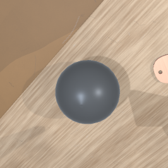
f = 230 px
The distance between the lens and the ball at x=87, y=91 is 177 millimetres.
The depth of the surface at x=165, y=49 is 205 millimetres.
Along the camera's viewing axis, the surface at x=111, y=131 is 248 millimetres out.
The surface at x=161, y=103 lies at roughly 224 millimetres from the camera.
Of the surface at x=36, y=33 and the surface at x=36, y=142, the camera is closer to the surface at x=36, y=33.
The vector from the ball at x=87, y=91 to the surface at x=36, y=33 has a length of 87 millimetres.
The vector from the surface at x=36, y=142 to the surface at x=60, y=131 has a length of 34 millimetres.
